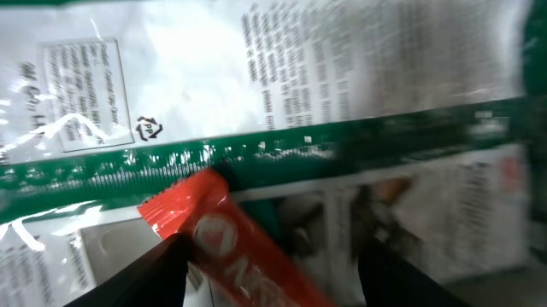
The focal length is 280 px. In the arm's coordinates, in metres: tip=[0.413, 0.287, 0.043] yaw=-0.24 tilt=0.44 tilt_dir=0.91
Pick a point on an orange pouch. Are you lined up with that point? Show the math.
Orange pouch: pixel (238, 256)
Going straight down, the gripper lands at: (271, 248)
Gap right in the image ≈ -0.012 m
Gap up in the image ≈ -0.002 m
Image right, in the arm's axes = (cos(yaw), sin(yaw)) = (cos(-0.24), sin(-0.24)) = (0.971, -0.238)
Image up, in the arm's axes = (-sin(yaw), cos(yaw)) = (0.238, 0.971)
Move = gap right * image right + gap up * image up = -0.012 * (0.971, -0.238) + (-0.002) * (0.238, 0.971) = (-0.012, 0.001) m
Goal = tip + move = (0.413, 0.287) + (-0.012, 0.001) = (0.401, 0.288) m
Distance to move = sqrt((-0.012)^2 + 0.001^2) = 0.012 m
Lined up (within 0.02 m)? 0.012 < 0.02, so yes
